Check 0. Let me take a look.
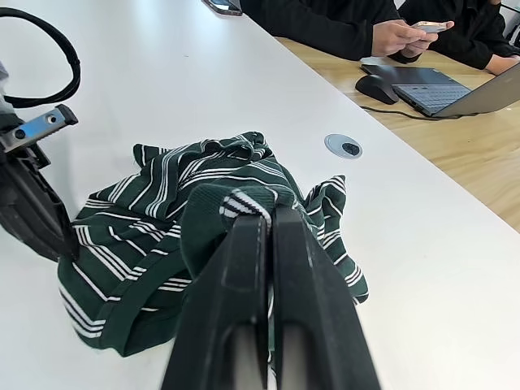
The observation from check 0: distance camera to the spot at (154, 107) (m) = 0.355
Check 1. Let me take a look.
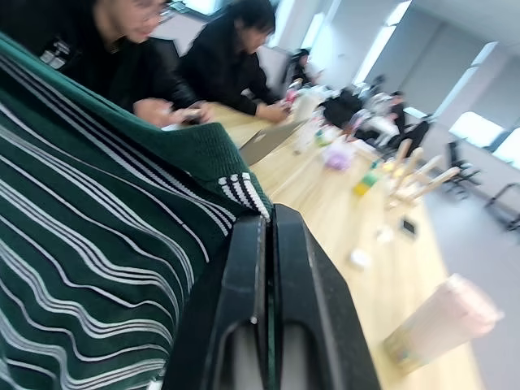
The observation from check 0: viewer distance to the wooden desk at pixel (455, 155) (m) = 0.462
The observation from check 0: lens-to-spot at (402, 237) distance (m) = 0.286
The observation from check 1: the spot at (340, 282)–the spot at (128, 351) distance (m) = 0.160
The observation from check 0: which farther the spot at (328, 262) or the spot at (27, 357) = spot at (27, 357)
